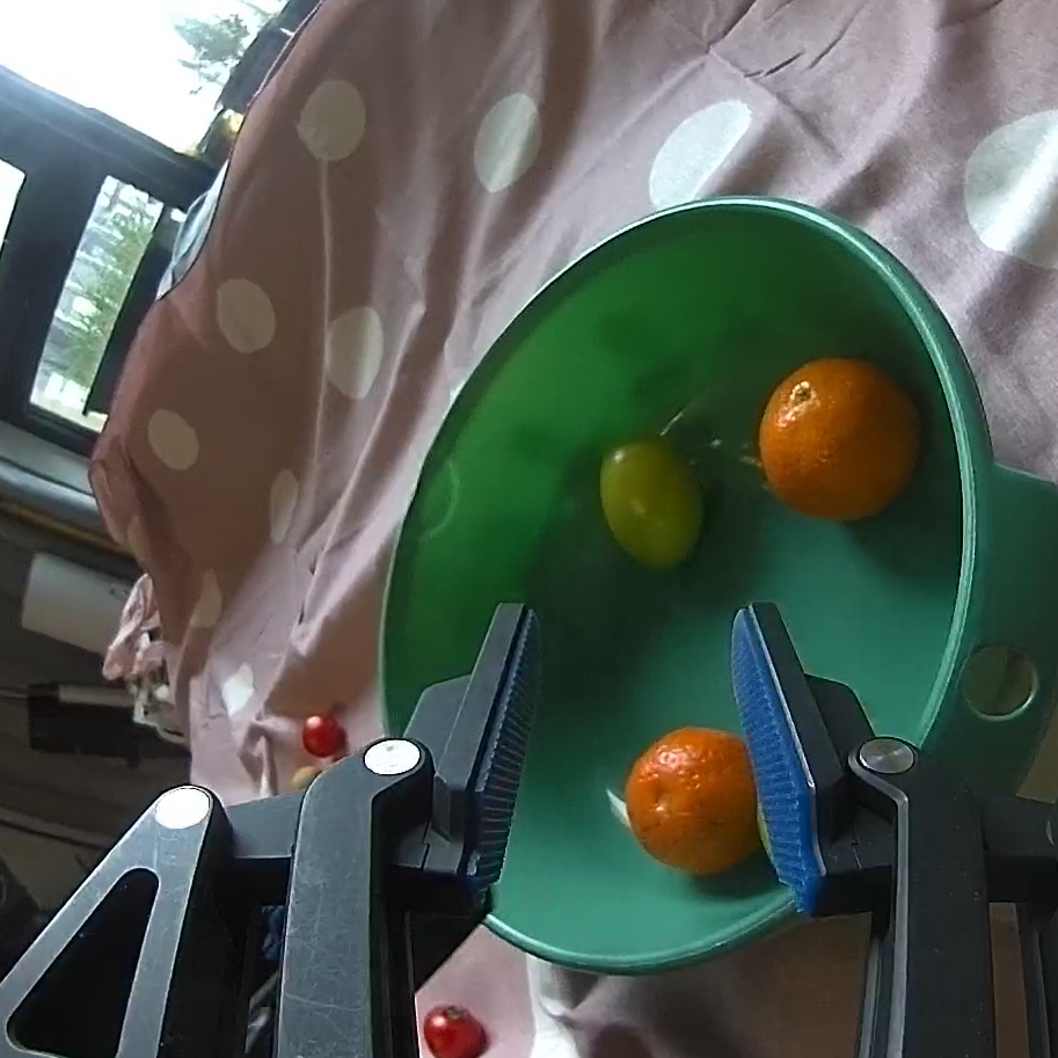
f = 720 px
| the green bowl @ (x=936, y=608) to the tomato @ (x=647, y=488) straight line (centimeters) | 10.3 |
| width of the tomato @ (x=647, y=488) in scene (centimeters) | 3.3 |
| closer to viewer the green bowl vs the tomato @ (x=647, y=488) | green bowl |
